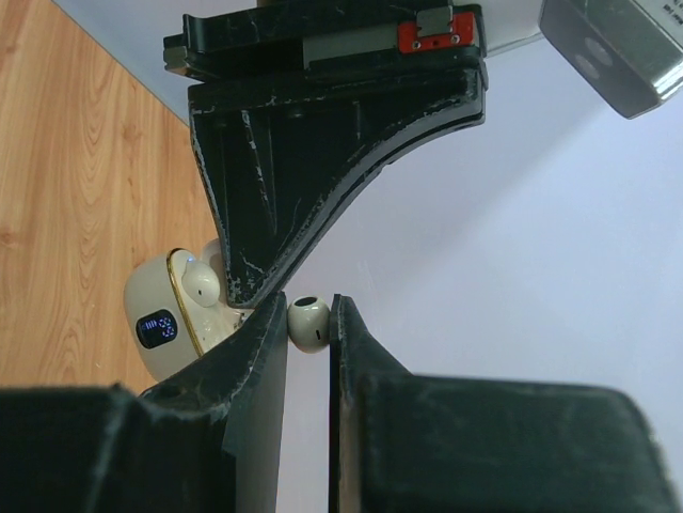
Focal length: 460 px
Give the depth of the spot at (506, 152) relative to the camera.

~73.0 centimetres

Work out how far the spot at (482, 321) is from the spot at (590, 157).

~28.9 centimetres

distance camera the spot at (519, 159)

~72.0 centimetres

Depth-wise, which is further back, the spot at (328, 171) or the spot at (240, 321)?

the spot at (240, 321)

